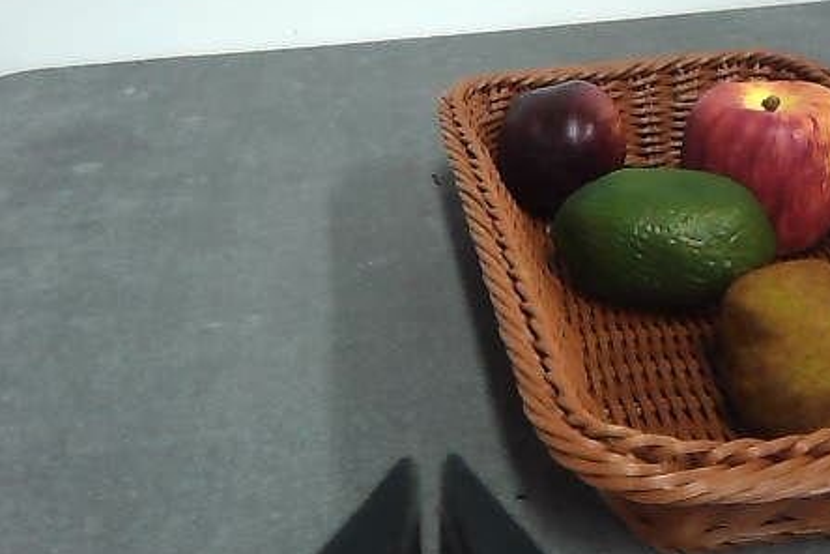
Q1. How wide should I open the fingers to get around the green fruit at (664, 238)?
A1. approximately 5.4 centimetres

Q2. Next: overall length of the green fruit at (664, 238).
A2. approximately 8.5 centimetres

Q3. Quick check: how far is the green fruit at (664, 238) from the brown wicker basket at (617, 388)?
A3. approximately 5.8 centimetres

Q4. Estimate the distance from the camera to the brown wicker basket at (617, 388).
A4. approximately 30.5 centimetres

